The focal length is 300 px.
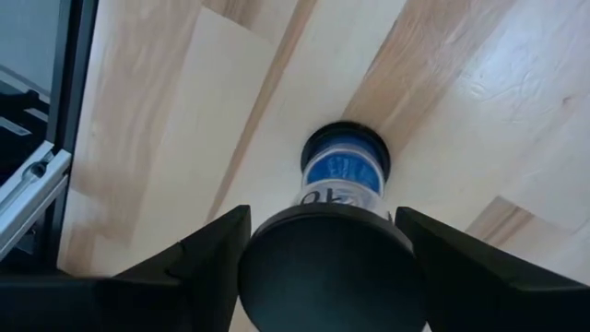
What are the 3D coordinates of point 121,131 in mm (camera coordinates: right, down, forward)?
(-105, -22, 179)

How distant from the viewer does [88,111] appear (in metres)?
0.178

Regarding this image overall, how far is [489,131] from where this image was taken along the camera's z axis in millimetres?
141

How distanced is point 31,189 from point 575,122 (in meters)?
0.296

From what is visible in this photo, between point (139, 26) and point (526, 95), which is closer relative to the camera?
point (526, 95)

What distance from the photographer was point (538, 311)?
0.050m

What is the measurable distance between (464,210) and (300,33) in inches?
4.83

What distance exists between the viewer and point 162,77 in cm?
16.2

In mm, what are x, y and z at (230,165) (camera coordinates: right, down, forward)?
(-38, -2, 173)

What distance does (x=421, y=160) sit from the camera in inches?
5.97

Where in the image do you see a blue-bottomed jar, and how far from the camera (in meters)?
(344, 171), 0.126 meters

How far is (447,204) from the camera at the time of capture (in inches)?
6.19

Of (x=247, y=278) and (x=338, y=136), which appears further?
(x=338, y=136)

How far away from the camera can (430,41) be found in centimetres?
13.2

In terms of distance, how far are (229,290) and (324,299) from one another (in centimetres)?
2.6

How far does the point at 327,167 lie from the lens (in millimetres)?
129

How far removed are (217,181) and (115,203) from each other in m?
0.079

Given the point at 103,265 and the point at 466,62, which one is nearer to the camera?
the point at 466,62
